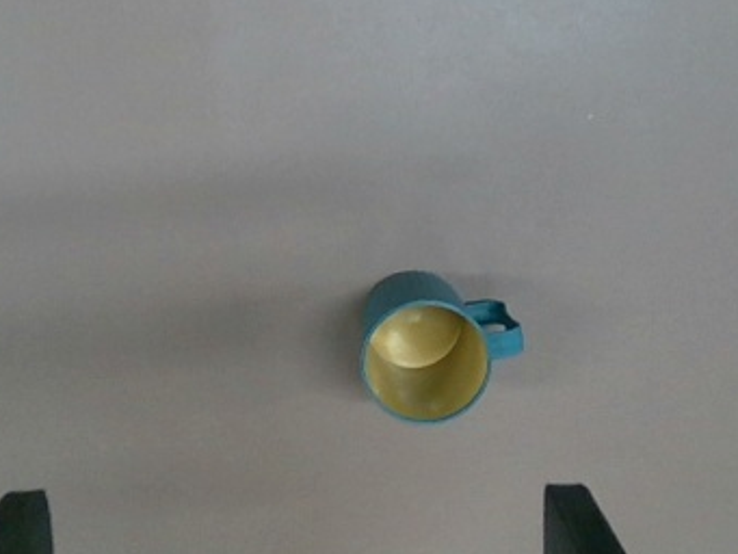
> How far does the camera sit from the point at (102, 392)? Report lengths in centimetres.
63.4
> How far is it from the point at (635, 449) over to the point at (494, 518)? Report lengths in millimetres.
119
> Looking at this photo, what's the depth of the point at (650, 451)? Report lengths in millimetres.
651
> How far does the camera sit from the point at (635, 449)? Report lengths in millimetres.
650
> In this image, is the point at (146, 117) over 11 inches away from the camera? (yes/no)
yes
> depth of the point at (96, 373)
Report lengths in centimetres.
63.0
